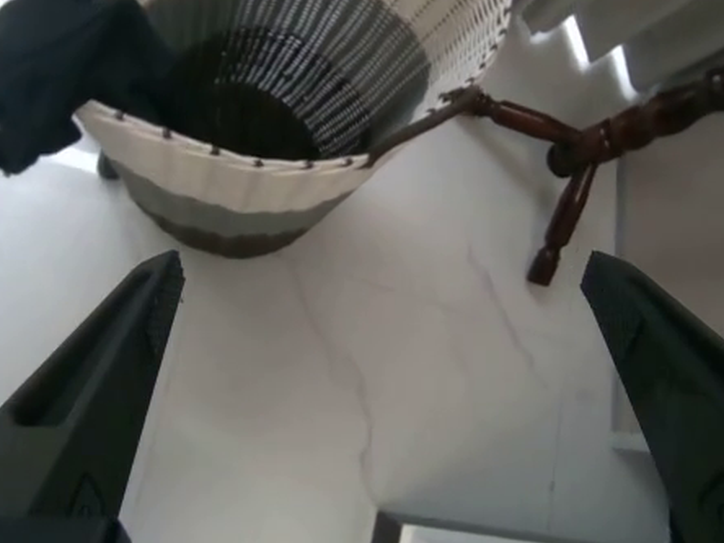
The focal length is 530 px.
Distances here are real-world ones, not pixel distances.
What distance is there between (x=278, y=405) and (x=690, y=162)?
1.063 metres

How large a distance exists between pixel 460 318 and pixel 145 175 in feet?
2.397

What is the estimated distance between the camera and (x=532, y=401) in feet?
3.773

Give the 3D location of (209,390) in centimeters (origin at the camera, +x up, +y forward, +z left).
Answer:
(-20.2, 87.9, 25.8)

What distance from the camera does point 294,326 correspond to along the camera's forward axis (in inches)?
37.56

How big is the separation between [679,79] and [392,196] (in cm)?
83.9

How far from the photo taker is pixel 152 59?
0.490m

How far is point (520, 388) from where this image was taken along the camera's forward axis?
44.98 inches

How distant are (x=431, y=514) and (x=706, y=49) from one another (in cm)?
121.5

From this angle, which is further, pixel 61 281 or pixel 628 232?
pixel 628 232

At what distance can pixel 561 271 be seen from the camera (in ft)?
4.059

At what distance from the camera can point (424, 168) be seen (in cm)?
111.6

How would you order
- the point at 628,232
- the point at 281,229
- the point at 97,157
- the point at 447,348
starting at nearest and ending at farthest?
the point at 281,229, the point at 97,157, the point at 447,348, the point at 628,232

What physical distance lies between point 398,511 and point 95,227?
29.29 inches

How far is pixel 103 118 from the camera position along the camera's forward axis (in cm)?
44.4

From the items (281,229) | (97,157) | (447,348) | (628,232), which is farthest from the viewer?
(628,232)

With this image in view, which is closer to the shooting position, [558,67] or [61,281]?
[61,281]

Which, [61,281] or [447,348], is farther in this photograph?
[447,348]

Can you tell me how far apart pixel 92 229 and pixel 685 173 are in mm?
1248

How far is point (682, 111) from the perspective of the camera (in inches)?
35.90

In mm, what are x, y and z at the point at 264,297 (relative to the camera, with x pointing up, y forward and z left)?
(-47, 938, 173)

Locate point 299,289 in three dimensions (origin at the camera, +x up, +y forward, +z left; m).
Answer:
(-0.034, 0.967, 0.115)

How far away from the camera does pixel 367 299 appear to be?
1.022 meters
